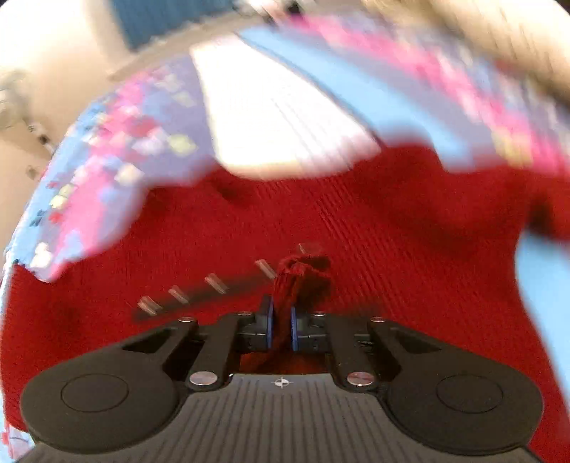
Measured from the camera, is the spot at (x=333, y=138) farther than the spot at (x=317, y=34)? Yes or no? No
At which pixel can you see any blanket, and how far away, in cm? (x=107, y=178), 40.3 cm
